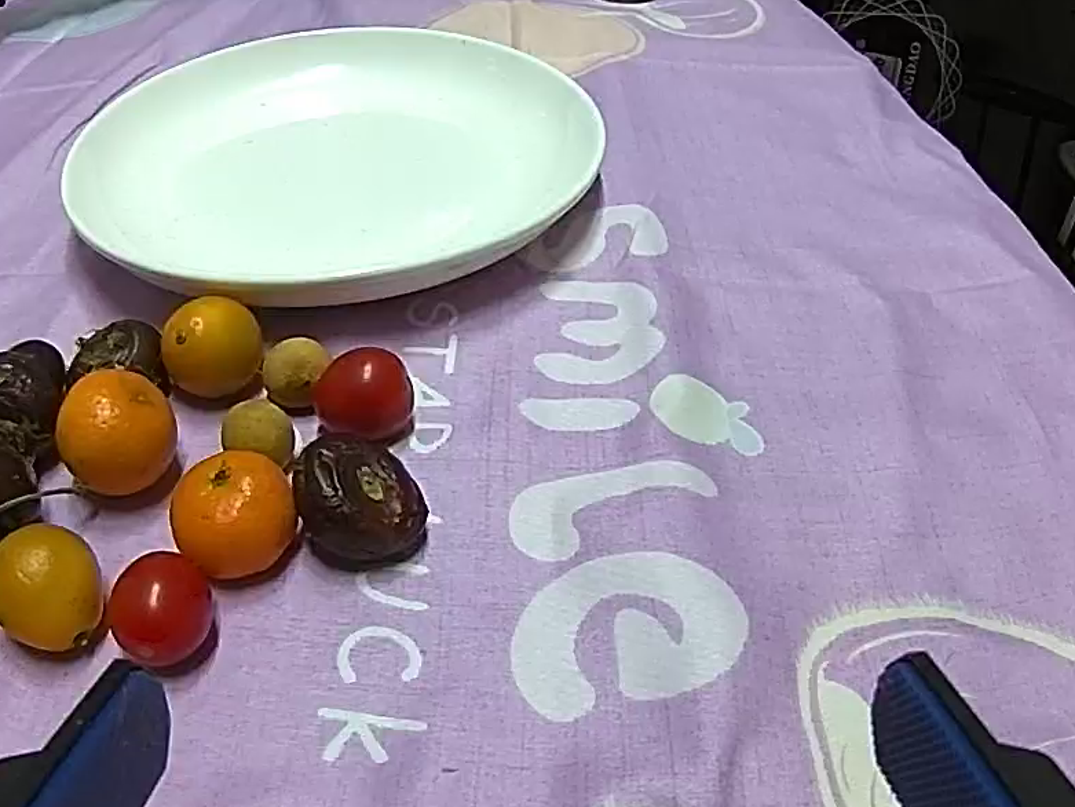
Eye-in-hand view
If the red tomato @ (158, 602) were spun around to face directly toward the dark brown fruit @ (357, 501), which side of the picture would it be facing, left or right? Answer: Right.
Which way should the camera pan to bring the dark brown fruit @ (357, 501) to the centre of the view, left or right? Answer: Left.
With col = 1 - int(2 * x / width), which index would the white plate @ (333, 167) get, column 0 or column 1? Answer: Column 1.
